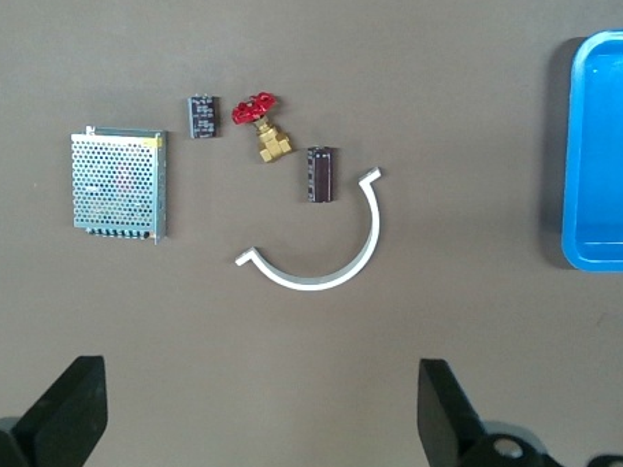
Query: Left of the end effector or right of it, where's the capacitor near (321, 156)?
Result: right
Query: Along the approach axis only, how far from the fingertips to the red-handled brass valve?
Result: roughly 44.1 cm
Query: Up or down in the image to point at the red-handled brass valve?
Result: up
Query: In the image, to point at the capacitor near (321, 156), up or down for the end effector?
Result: up
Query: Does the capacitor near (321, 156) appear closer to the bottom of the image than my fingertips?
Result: no
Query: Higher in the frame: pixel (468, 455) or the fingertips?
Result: the fingertips
